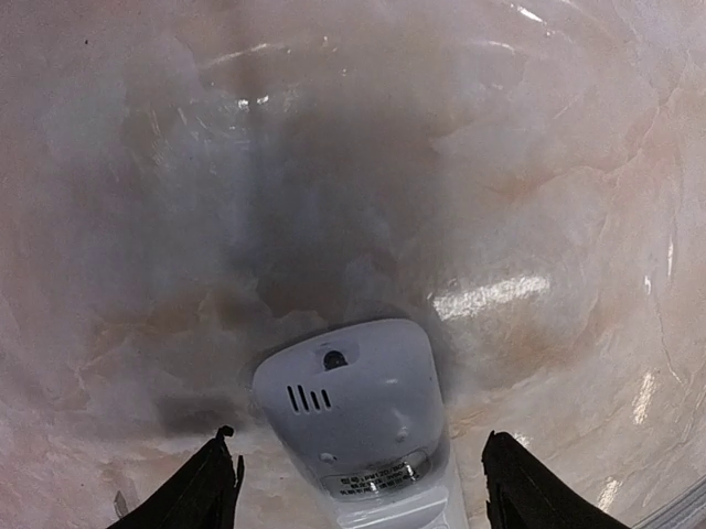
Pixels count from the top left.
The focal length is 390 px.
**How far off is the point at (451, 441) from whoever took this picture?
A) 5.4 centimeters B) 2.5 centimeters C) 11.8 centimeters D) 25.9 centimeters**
C)

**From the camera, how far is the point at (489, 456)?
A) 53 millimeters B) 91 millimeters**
B)

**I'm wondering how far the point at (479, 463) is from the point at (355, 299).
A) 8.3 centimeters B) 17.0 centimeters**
A)

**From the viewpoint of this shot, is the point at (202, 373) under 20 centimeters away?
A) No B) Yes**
B)

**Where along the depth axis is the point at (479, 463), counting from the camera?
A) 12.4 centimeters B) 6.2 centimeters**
A)

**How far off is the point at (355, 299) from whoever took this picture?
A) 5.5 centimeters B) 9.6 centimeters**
B)

